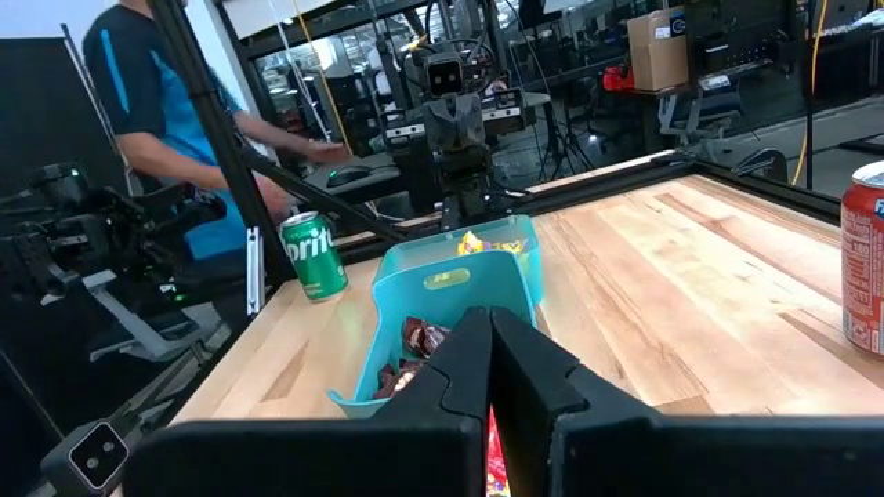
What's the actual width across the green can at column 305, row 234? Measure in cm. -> ~6.1cm.
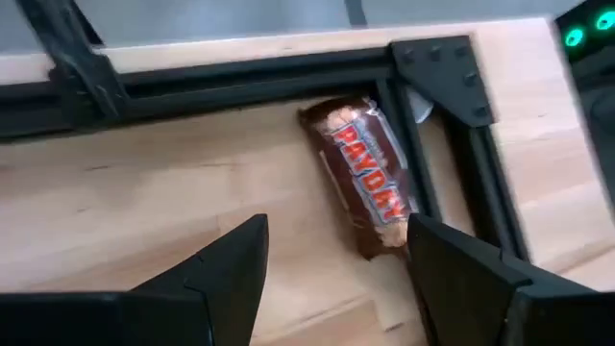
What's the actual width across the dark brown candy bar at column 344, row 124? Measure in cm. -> ~3.9cm.
